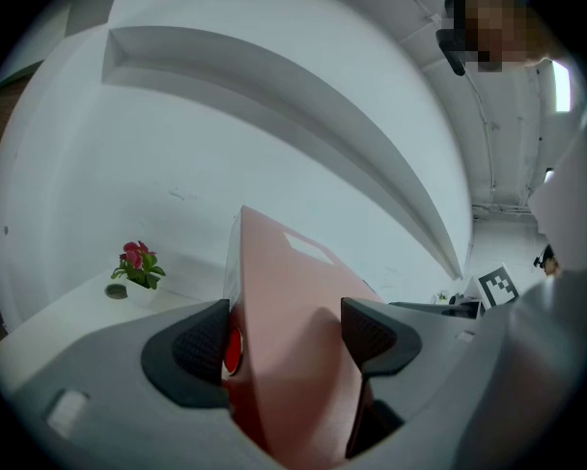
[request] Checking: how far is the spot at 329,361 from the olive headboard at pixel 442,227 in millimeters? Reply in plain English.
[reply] This image doesn't seem to have an olive headboard in it.
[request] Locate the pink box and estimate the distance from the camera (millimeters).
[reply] 296,334, 74 millimetres
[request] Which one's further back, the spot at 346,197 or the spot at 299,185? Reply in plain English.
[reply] Given the spot at 346,197 and the spot at 299,185, the farther one from the lens is the spot at 346,197.
